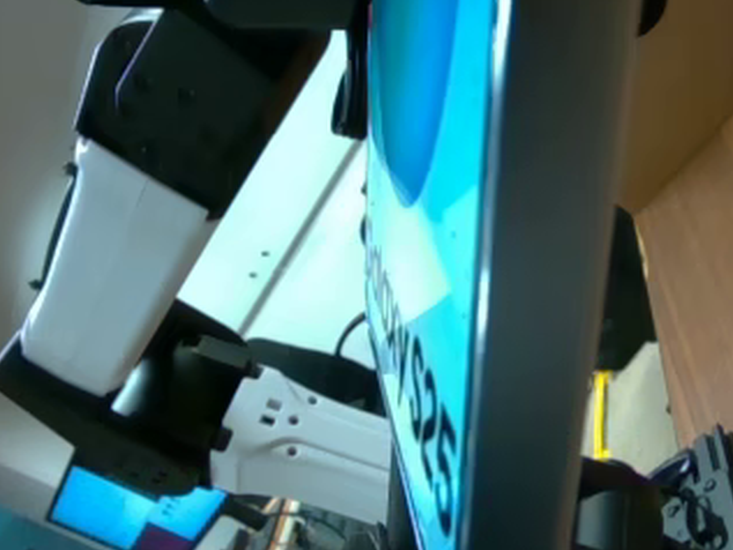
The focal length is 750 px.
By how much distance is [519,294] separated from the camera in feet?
0.143

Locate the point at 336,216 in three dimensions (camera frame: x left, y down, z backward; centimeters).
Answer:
(11.6, -23.9, -307.6)

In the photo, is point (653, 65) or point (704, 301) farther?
point (653, 65)

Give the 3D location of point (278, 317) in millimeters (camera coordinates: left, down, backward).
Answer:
(384, 191, -3366)

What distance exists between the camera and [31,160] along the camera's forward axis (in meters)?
3.193

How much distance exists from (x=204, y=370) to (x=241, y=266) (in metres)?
2.898

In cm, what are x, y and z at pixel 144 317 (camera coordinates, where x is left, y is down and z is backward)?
(10.1, 2.0, -35.0)

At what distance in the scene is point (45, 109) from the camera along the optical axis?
3070 millimetres

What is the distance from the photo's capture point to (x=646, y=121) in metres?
0.845

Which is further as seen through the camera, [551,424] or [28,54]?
[28,54]

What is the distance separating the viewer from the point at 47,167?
3.202m

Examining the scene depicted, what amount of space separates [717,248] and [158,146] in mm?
607

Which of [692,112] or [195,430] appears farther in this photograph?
[692,112]

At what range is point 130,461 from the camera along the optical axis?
16.12 inches

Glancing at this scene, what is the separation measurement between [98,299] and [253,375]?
11.9 centimetres

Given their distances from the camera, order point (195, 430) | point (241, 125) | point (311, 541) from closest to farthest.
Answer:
point (241, 125) → point (195, 430) → point (311, 541)

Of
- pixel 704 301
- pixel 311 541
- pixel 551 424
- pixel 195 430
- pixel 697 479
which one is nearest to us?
pixel 551 424

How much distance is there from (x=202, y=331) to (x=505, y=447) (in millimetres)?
408

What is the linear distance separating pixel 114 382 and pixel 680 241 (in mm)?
611

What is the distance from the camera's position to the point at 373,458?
41.5cm

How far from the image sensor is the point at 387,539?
8.6cm

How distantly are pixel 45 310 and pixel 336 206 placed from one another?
2.715m

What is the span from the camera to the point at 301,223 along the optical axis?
10.270ft
